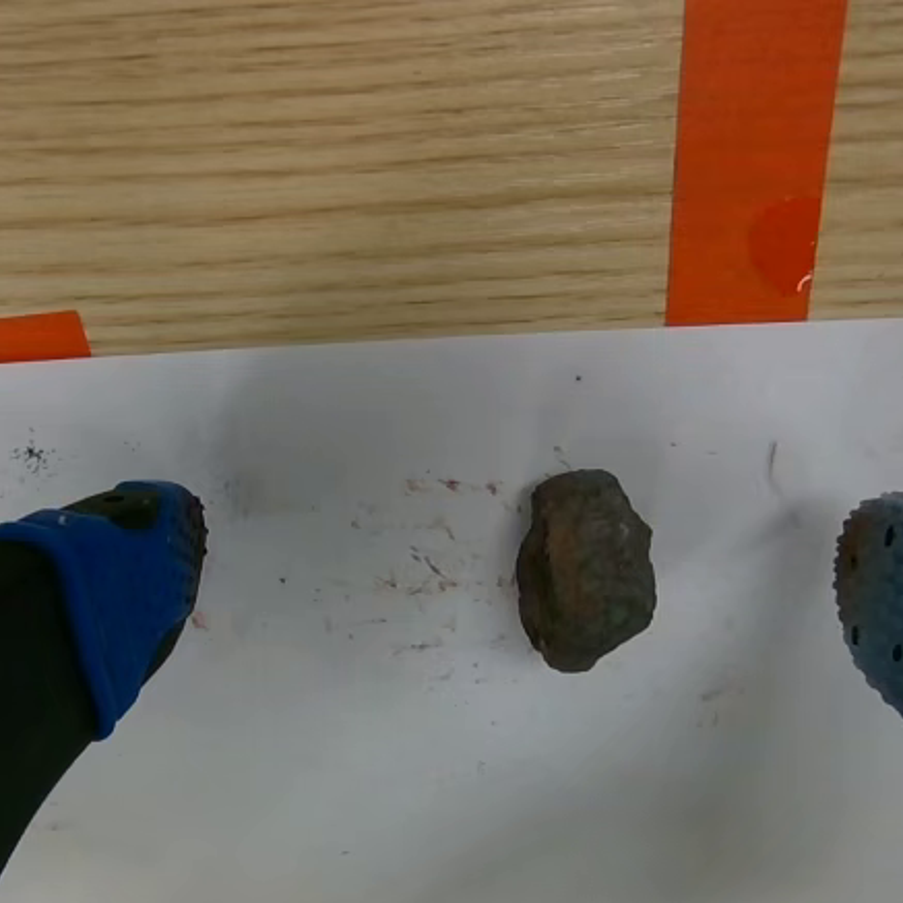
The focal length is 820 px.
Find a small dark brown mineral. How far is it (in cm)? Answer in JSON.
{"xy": [587, 569], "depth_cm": 11.6}
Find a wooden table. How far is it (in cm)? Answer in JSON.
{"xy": [176, 168], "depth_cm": 11.1}
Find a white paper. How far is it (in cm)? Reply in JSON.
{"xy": [383, 829], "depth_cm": 15.6}
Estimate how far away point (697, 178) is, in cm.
11.3
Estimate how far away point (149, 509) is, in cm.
10.6
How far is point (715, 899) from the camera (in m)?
0.164
